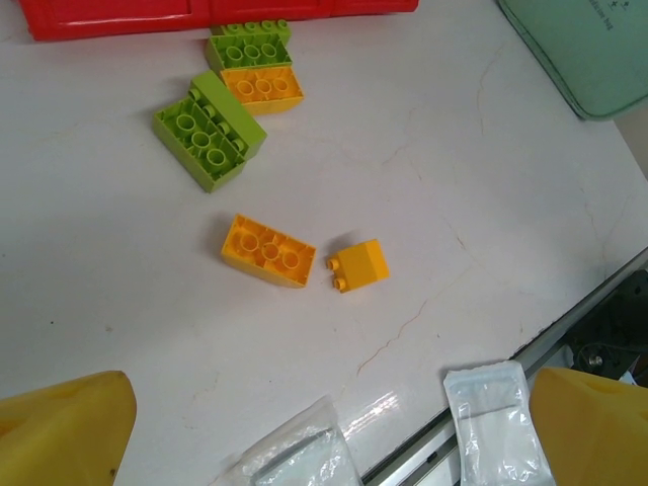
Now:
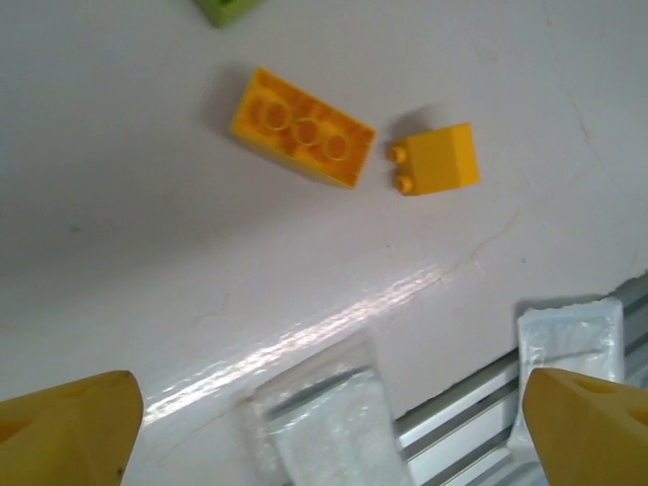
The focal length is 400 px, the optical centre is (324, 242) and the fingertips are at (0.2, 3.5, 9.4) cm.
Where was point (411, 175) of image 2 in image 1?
[343, 277]
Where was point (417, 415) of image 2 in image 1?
[379, 476]
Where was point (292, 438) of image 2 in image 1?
out of view
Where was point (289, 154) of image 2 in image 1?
[259, 266]
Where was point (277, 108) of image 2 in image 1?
[250, 238]
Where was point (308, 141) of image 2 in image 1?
[272, 257]
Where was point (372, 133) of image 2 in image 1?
[313, 249]
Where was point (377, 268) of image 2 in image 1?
[328, 347]
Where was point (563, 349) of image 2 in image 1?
[484, 405]
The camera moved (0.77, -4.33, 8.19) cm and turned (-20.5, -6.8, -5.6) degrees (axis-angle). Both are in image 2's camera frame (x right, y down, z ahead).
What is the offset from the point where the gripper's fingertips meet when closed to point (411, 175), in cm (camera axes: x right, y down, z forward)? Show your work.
Same point in image 1: (343, 277)
Lens distortion: small
With the camera's turn undone = (343, 277) rotated by (20.5, 6.8, 5.6) degrees = (397, 135)
Disparity in y = 135 - 175 = -40 px
Pixels from centre = 135 - 242 = -107 px
Depth = (focal length * move down - pixels from centre * move ahead) / disparity = (400 * (-4.33) - (-107) * 8.19) / (-40) = (-1732 - (-876.33)) / (-40) = -855.67 / (-40) = 21.4 cm
Right of the camera = (x - centre x) * depth / focal length = (411 - 324) * 21.4 / 400 = 4.7 cm
Down from the camera = (y - centre y) * depth / focal length = (175 - 242) * 21.4 / 400 = -3.6 cm
Offset = (right, down, depth) - fingertips = (4.7, -3.6, 21.4) - (0.2, 3.5, 9.4) = (4.5, -7.1, 12.0) cm
Between the fingers? no
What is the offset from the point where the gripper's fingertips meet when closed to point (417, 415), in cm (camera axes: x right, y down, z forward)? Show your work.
Same point in image 1: (379, 476)
Lens distortion: small
With the camera's turn undone = (379, 476) rotated by (20.5, 6.8, 5.6) degrees = (404, 320)
Disparity in y = 320 - 415 = -95 px
Pixels from centre = 320 - 242 = 78 px
Depth = (focal length * move down - pixels from centre * move ahead) / disparity = (400 * (-4.33) - 78 * 8.19) / (-95) = (-1732 - 638.82) / (-95) = -2370.82 / (-95) = 25.0 cm
Right of the camera: about 5.9 cm
Down from the camera: about 10.9 cm
Offset = (right, down, depth) - fingertips = (5.9, 10.9, 25.0) - (0.2, 3.5, 9.4) = (5.7, 7.4, 15.6) cm
Between the fingers? no
